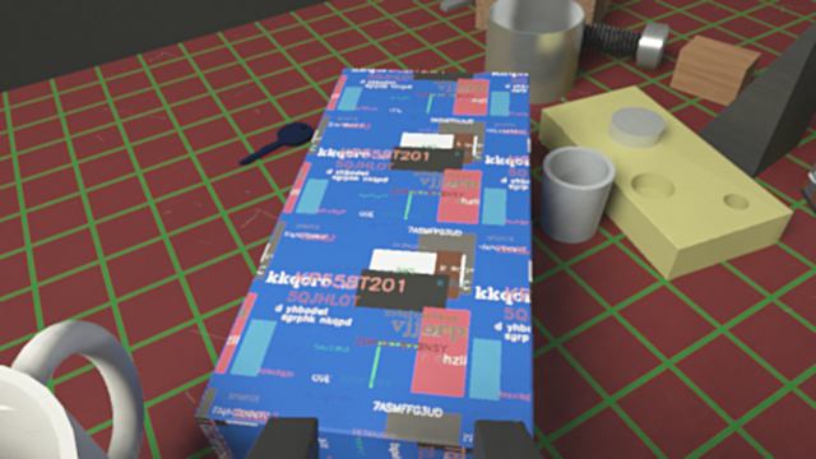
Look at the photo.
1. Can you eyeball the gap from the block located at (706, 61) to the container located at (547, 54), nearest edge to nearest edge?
Approximately 0.063 meters.
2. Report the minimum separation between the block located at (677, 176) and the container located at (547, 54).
Approximately 0.033 meters.
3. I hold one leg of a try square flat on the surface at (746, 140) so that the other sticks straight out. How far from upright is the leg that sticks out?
Approximately 90°.
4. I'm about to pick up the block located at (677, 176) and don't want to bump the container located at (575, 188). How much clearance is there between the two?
Approximately 0.007 meters.
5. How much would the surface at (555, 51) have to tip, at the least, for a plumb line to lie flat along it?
Approximately 0°.
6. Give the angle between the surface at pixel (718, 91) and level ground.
Approximately 90°.
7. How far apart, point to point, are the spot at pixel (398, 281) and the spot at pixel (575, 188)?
Approximately 0.116 meters.
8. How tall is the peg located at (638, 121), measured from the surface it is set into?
Approximately 0.008 meters.
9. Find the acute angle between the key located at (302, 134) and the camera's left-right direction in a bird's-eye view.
Approximately 43°.
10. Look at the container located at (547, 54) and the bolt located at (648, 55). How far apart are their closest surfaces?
Approximately 0.007 meters.
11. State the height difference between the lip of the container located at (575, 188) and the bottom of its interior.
Approximately 0.036 meters.
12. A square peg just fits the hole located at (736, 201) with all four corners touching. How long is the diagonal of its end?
Approximately 0.012 meters.
